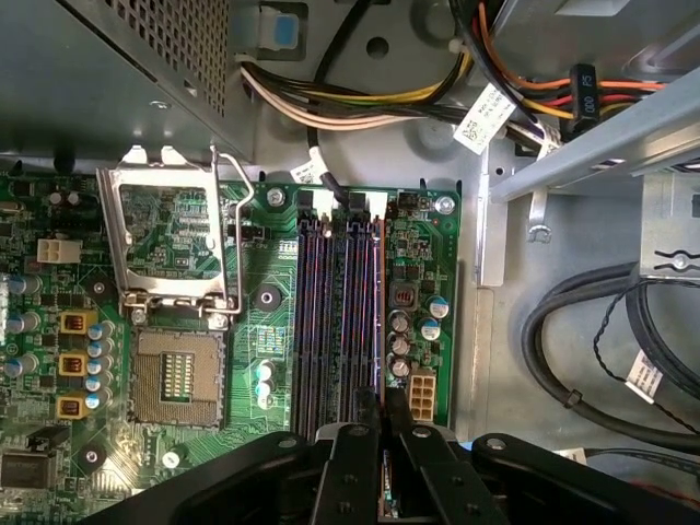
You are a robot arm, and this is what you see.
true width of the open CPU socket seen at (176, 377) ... 40 mm
